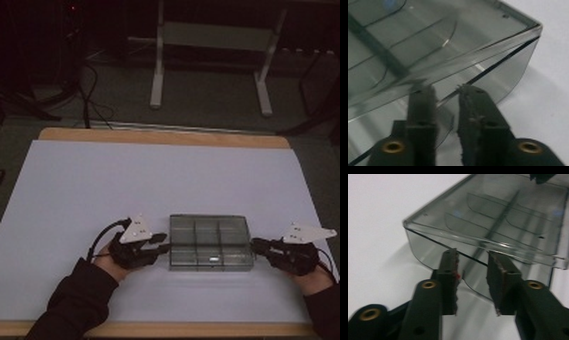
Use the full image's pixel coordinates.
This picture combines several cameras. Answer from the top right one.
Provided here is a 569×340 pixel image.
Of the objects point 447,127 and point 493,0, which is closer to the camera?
point 447,127

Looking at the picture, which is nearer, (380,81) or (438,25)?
(380,81)

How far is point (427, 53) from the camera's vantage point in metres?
0.19

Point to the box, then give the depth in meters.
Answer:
(365,18), 0.209 meters

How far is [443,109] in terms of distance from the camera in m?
0.10

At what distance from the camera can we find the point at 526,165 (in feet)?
0.22

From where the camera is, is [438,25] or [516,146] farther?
[438,25]

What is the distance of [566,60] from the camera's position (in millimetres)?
202

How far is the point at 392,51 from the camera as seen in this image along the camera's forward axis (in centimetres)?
18.8

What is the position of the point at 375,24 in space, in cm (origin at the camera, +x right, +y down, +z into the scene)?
(-6.7, -4.8, 20.6)

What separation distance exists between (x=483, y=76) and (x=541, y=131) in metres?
0.07

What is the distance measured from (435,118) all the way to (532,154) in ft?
0.10

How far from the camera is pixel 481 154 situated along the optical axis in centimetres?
7.8

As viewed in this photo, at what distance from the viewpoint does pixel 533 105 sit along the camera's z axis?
173mm

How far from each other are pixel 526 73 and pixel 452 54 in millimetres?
53

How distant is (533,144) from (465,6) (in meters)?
0.12

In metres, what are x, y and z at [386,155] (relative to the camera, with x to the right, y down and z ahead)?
(-0.019, 0.020, 0.067)

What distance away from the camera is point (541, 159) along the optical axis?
7.1 centimetres
